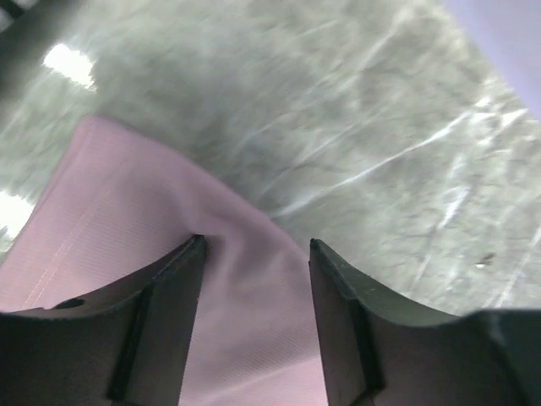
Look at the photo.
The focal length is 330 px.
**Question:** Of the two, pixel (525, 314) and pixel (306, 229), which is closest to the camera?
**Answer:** pixel (525, 314)

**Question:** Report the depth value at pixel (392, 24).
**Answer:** 6.1 in

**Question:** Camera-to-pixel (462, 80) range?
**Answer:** 7.0 in

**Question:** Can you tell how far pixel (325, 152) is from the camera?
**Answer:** 6.4 in

